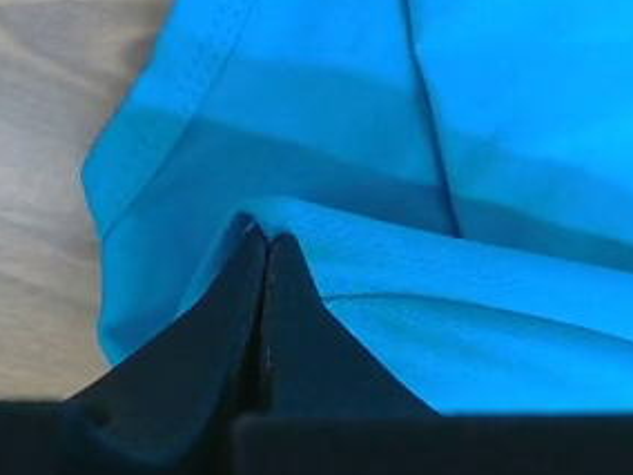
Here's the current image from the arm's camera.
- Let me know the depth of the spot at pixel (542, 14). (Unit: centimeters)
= 18.5
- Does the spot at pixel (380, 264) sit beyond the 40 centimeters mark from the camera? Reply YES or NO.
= NO
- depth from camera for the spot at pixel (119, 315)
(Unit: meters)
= 0.190
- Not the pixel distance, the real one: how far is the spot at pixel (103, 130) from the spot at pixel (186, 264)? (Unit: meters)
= 0.034
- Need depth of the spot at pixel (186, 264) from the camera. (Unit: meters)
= 0.188
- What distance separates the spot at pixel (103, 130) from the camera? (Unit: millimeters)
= 187
